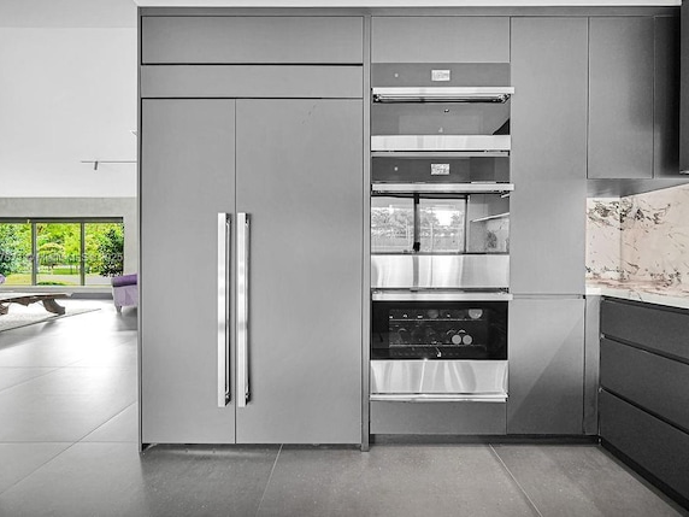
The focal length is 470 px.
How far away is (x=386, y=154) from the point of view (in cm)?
242

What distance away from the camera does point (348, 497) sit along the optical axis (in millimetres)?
2021

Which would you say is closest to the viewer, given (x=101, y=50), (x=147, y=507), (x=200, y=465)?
(x=147, y=507)

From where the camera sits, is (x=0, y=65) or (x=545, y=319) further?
(x=0, y=65)

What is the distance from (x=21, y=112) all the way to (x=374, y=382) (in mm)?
6196

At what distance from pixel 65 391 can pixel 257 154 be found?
2583 millimetres

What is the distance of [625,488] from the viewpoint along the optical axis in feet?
6.82

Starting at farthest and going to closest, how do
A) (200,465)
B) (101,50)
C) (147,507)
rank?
(101,50)
(200,465)
(147,507)

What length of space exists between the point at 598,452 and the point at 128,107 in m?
6.08

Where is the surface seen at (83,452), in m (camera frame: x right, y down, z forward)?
(-1.38, 1.02, 2.52)

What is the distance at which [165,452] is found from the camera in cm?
245

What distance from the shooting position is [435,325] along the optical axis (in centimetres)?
248

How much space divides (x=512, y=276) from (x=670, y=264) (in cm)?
107

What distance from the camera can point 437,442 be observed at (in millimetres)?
2539

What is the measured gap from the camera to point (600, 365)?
245 centimetres

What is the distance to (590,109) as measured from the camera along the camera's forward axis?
2441 mm

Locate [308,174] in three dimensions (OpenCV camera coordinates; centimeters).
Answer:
(-18, -43, 241)

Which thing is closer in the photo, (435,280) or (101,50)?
(435,280)

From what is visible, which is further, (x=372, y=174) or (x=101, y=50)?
(x=101, y=50)

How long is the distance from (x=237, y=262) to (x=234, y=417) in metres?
0.80

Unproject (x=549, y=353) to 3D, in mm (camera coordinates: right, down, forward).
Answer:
(1080, 500, 2466)

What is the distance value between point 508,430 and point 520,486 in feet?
1.33

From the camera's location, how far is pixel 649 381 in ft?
6.76
